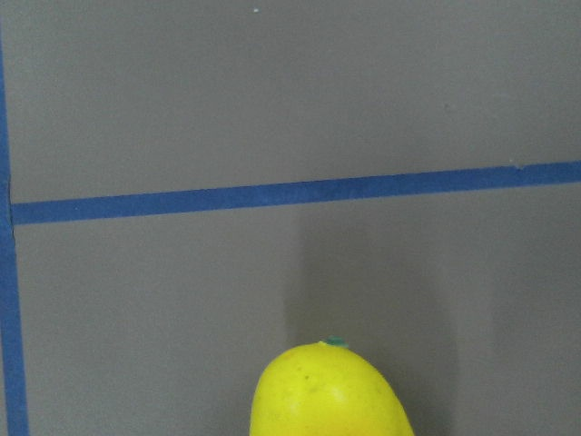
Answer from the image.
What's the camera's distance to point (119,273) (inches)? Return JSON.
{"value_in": 7.6}
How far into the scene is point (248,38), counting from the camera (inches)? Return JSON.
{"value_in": 7.6}
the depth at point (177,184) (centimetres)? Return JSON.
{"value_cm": 19.2}
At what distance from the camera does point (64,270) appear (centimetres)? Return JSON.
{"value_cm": 19.3}
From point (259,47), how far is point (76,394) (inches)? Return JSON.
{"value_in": 7.1}
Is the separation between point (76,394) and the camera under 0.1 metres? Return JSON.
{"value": false}
